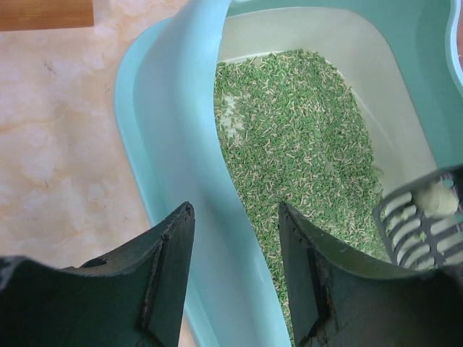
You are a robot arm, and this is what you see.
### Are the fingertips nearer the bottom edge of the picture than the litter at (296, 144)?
yes

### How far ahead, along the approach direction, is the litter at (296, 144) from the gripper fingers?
16.1 cm

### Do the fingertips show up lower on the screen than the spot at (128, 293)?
no

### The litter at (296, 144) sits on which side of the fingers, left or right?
right

